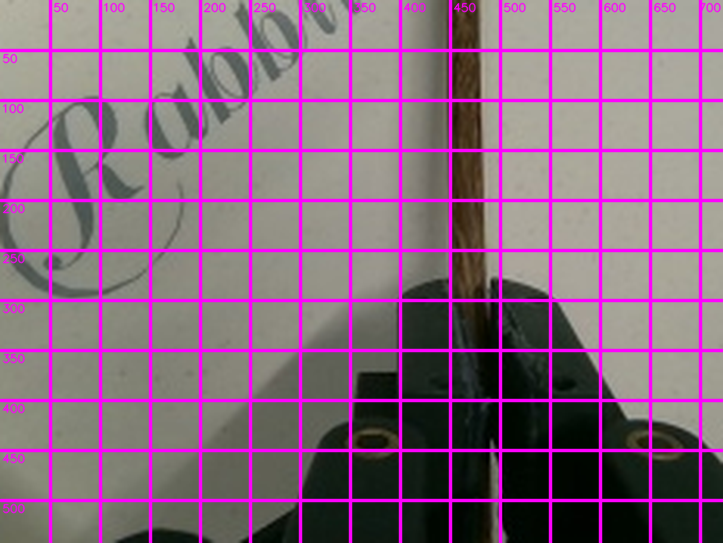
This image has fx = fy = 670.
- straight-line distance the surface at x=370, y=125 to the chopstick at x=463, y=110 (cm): 1.9
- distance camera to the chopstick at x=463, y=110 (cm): 13.2
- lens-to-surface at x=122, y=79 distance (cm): 12.6
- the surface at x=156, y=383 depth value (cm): 10.7
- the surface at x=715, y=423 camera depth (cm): 11.7
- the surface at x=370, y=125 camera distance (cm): 13.0
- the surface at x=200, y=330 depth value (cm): 11.1
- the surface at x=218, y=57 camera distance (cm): 13.1
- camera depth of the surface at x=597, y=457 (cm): 6.9
